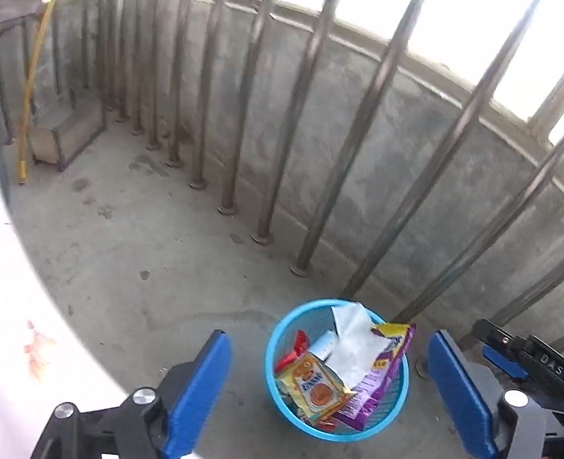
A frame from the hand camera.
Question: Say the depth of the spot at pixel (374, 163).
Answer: ~63.7 cm

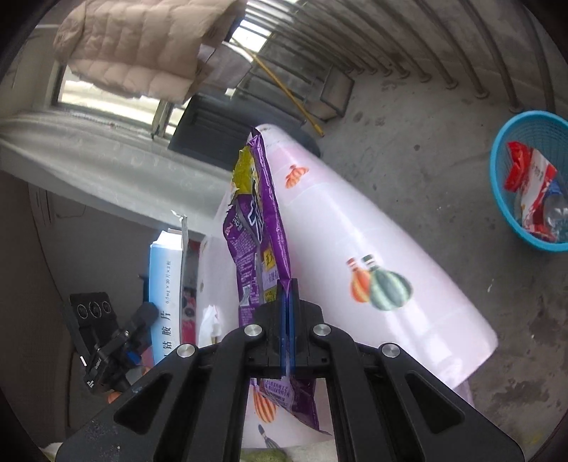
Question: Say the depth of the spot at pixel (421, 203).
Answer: ~57.2 cm

